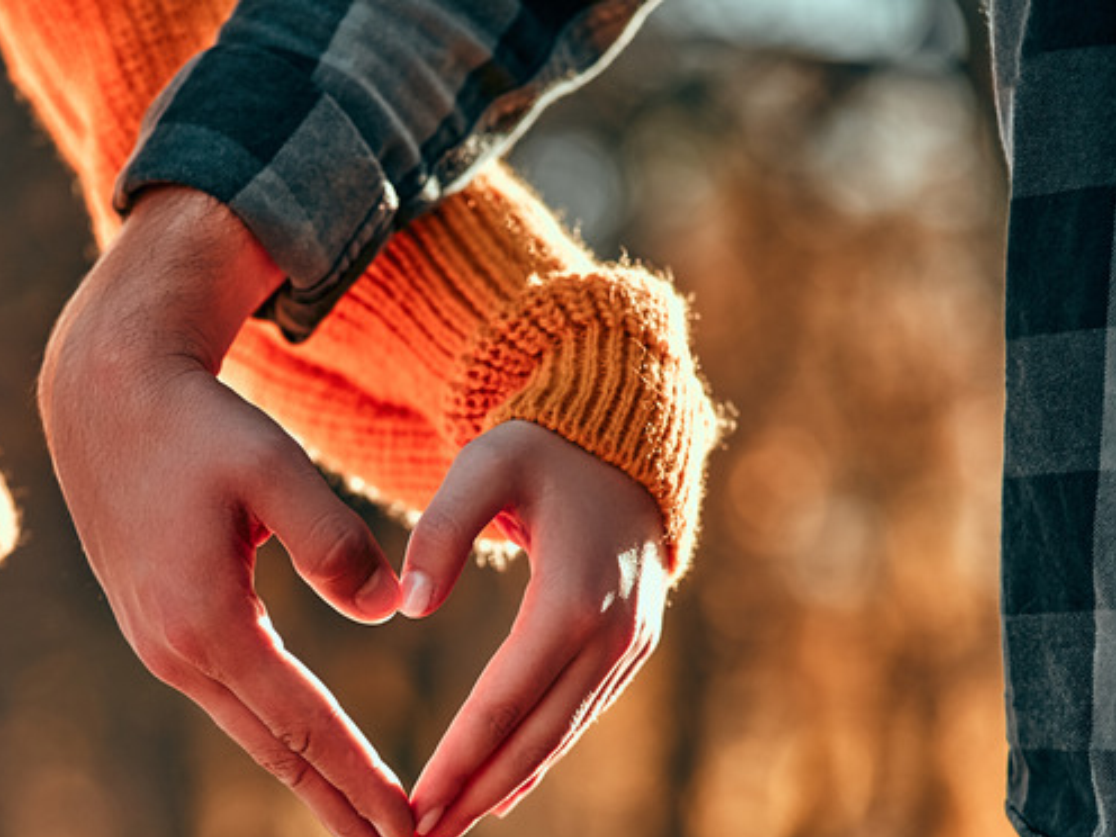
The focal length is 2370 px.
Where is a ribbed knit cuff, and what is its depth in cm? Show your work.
Pixel: (599, 383)
Opposite edges: (502, 313), (705, 462)
Size in the image = √((705 - 502)² + (462 - 313)²) = 252 px
Actual size ≈ 6.9 cm
Distance from the camera = focal length × actual size / size in the image = 2370 × 6.9 / 252 = 64.9 cm
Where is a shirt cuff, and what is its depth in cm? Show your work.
Pixel: (271, 172)
Opposite edges: (178, 73), (363, 271)
Size in the image = √((363 - 178)² + (271 - 73)²) = 271 px
Actual size ≈ 7.7 cm
Distance from the camera = focal length × actual size / size in the image = 2370 × 7.7 / 271 = 67.3 cm
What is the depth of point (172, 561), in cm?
59.3
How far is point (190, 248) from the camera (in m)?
0.65
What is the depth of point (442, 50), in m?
0.70
